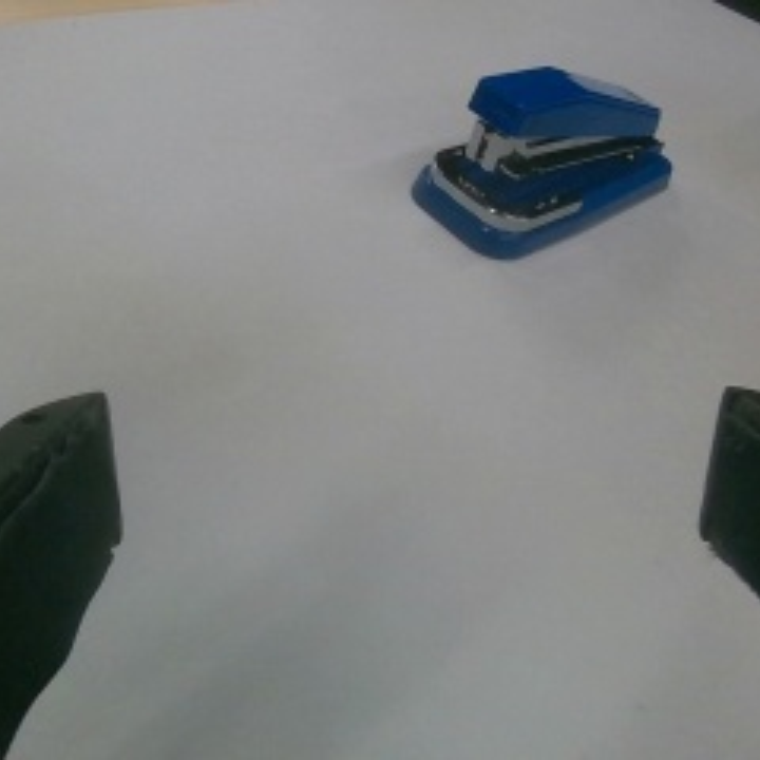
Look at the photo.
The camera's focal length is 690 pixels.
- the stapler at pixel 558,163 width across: 69 millimetres
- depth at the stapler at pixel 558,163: 278 millimetres
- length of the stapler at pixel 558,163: 107 millimetres
